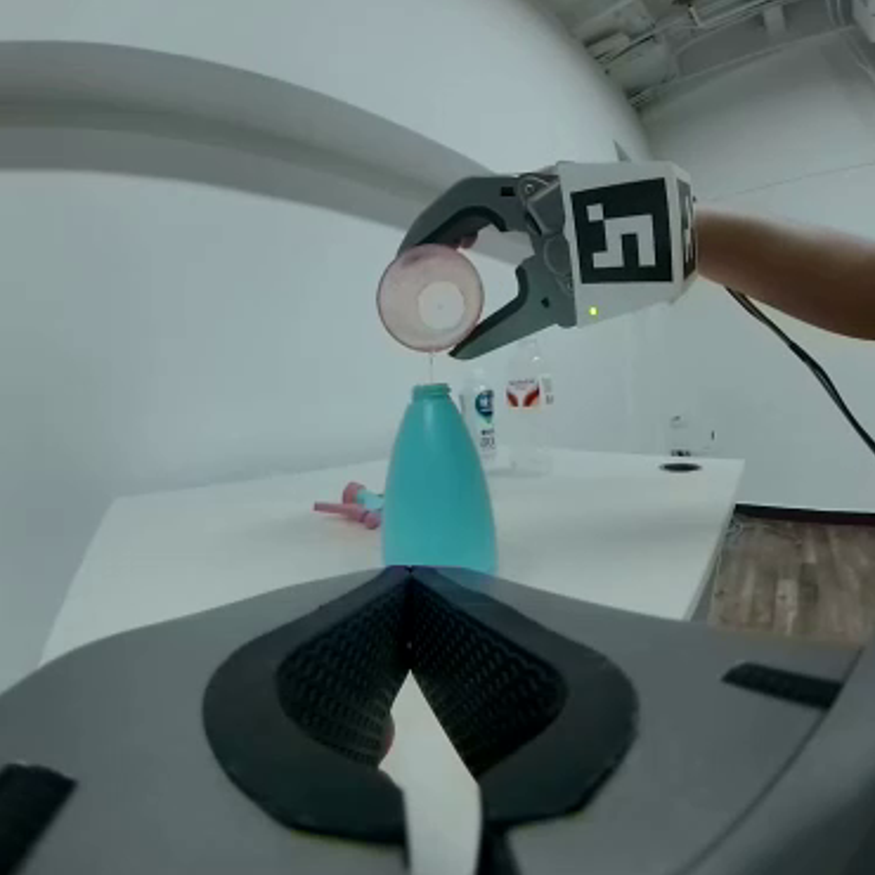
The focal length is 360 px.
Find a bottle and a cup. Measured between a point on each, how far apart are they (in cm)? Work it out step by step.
Bottle: pixel (436, 483), depth ≈ 21.9 cm
Cup: pixel (426, 296), depth ≈ 25.9 cm
Difference in the image plane ≈ 12.8 cm
Depth difference = 25.9 − 21.9 = 4.0 cm
Straight-line distance = √(difference in the image plane² + depth difference²) = √(12.8² + 4.0²) = 13.4 cm
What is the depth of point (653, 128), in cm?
187.1
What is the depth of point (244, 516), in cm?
39.0
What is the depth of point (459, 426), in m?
0.235
